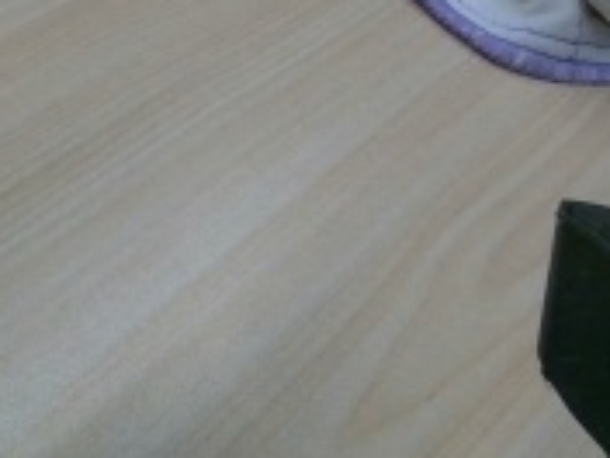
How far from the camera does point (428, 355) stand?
159mm

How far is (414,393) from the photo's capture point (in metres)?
0.153

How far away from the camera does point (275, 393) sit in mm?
145

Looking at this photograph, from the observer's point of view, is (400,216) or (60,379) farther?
(400,216)

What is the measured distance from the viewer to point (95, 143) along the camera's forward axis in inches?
6.54

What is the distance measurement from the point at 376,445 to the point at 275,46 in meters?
0.106

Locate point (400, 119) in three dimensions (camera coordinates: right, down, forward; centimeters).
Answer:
(2.3, -2.8, 19.5)

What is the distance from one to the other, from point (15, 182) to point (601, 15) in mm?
176

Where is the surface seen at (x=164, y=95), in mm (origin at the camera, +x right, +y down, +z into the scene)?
(-35, -33, 180)

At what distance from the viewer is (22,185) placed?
15.5 cm

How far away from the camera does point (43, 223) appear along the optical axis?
151mm

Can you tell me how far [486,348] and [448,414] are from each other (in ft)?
0.060

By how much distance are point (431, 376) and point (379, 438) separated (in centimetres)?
1.8

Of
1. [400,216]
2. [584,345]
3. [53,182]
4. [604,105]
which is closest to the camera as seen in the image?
[584,345]

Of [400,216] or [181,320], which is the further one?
[400,216]

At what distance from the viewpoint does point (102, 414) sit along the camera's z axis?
134 mm

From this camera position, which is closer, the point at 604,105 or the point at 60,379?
the point at 60,379

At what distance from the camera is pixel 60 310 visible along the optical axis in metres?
0.142

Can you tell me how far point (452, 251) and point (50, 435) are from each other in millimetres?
95

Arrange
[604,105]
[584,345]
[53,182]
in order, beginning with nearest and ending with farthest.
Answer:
1. [584,345]
2. [53,182]
3. [604,105]

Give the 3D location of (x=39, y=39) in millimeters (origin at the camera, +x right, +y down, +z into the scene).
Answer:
(-67, -47, 180)

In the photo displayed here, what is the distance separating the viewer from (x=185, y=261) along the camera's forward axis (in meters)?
0.156
